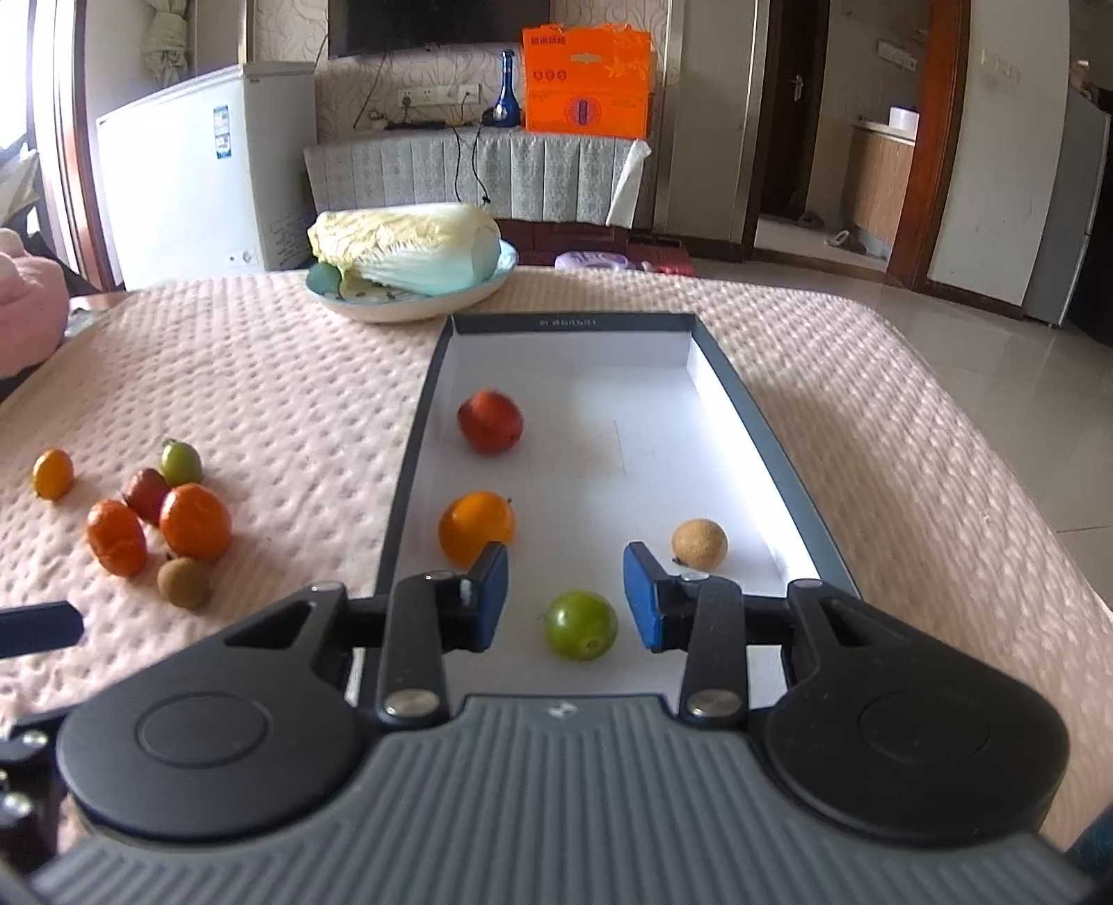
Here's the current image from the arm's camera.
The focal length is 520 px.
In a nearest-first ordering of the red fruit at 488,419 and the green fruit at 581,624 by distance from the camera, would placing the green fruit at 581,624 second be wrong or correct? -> Wrong.
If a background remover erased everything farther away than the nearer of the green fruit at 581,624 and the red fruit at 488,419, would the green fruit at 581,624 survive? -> Yes.
